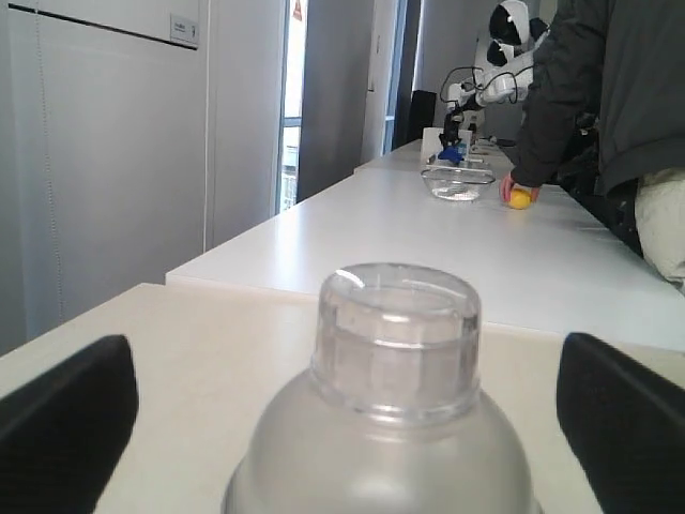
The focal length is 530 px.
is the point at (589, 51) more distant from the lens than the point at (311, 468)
yes

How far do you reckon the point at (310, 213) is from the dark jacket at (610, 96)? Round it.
25 inches

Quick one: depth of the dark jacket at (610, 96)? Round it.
37 inches

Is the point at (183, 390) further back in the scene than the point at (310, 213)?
no

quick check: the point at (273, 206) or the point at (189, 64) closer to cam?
the point at (189, 64)

